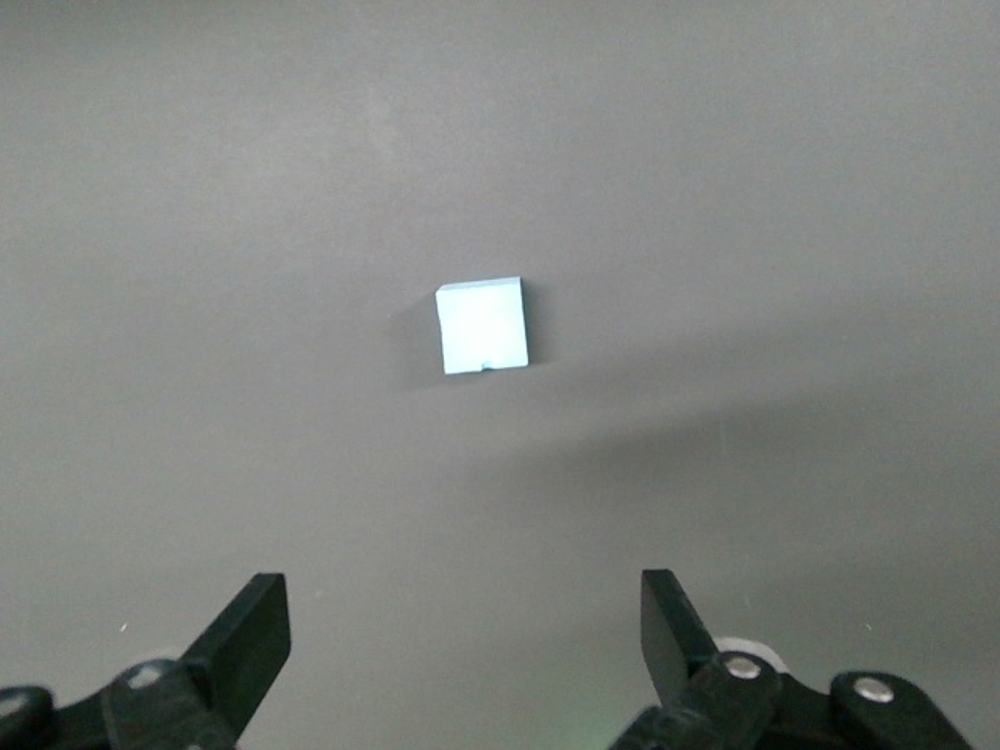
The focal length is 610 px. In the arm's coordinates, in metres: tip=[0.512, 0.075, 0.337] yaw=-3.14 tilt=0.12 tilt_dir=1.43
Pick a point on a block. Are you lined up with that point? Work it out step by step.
Block: pixel (480, 313)
Spot straight below the gripper: (498, 372)
Error right in the image: about -0.010 m
Error up in the image: about 0.053 m
Image right, in the arm's axes = (cos(yaw), sin(yaw)) = (cos(-3.14), sin(-3.14)) = (-1.000, -0.002)
Image up, in the arm's axes = (-sin(yaw), cos(yaw)) = (0.002, -1.000)
Move = error right * image right + error up * image up = -0.010 * (-1.000, -0.002) + 0.053 * (0.002, -1.000) = (0.010, -0.053) m
Goal = tip + move = (0.512, 0.075) + (0.010, -0.053) = (0.522, 0.022) m
Distance to move = sqrt(0.010^2 + (-0.053)^2) = 0.054 m
Lined up (within 0.02 m)? 0.054 >= 0.02, so no
